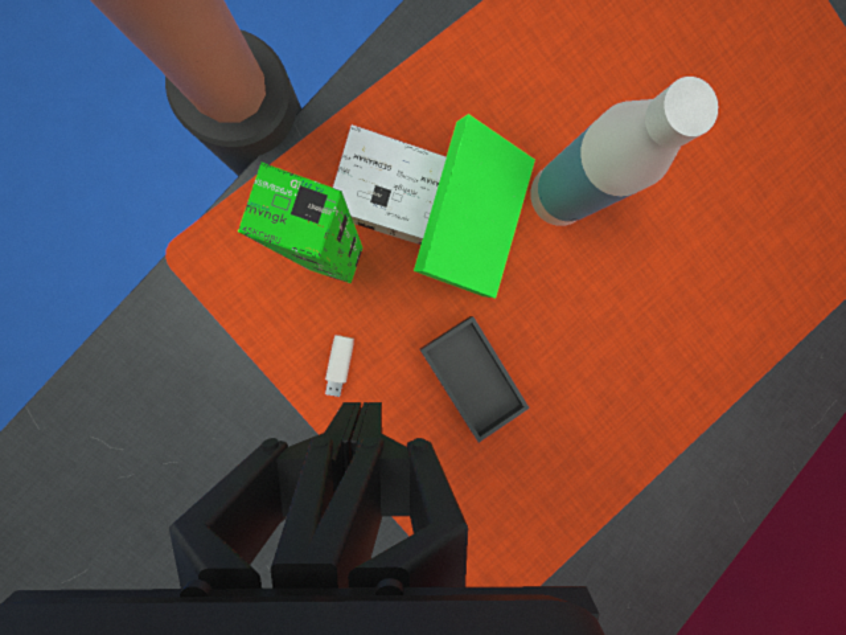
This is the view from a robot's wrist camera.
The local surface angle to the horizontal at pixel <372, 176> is 0 degrees.
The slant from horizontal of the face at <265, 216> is 0 degrees.
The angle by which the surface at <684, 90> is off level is 0 degrees.
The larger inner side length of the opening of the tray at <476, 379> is 8.6cm.
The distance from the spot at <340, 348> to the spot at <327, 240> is 14.0cm.
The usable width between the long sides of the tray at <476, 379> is 4.6cm.
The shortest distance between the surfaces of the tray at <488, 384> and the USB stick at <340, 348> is 5.5cm.
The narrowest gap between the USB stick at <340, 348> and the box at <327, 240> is 4.4cm.
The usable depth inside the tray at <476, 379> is 0.9cm.
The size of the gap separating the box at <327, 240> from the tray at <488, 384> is 8.0cm.
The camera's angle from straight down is 6 degrees.
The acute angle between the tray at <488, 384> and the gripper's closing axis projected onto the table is 58 degrees.
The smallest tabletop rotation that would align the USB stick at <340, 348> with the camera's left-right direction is 79 degrees.
